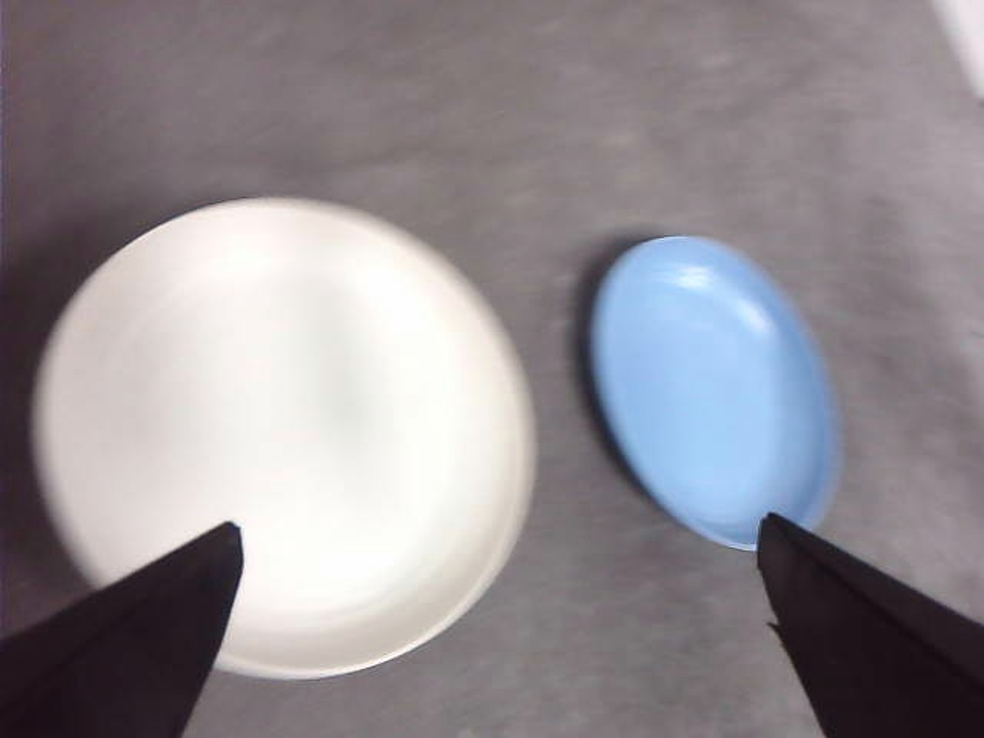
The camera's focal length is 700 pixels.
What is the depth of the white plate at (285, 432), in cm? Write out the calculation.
Actual size ≈ 20.6 cm
Edges: (77, 293), (498, 574)
Apparent size = sqrt((498 - 77)^2 + (574 - 293)^2) = 506 px
Distance from the camera = focal length * actual size / apparent size = 700 * 20.6 / 506 = 28.5 cm
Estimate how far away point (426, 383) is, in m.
0.349
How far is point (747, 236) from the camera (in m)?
0.536
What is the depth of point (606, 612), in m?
0.367
